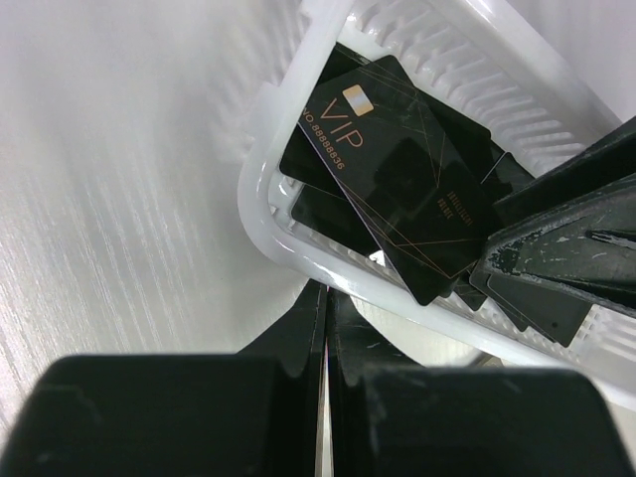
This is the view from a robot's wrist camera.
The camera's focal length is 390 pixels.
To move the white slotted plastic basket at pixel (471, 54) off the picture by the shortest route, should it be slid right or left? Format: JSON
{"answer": "right"}
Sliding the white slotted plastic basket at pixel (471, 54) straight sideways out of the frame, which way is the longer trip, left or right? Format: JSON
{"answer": "left"}
